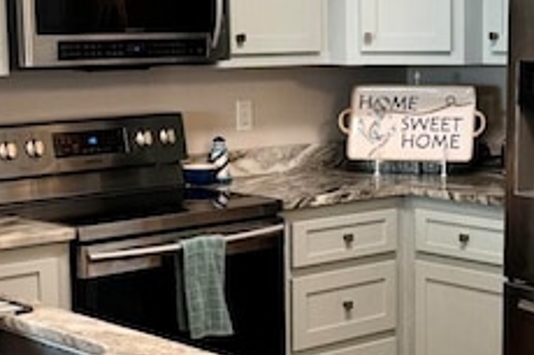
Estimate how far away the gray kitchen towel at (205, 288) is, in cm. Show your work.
Opposite edges: (198, 236), (208, 340)
Real size: about 32.0 cm
Size in pixels = sqrt((208 - 198)^2 + (340 - 236)^2) = 104 px
Focal length: about 1350 px
Depth = focal length * real size / size in pixels = 1350 * 32.0 / 104 = 415.4 cm
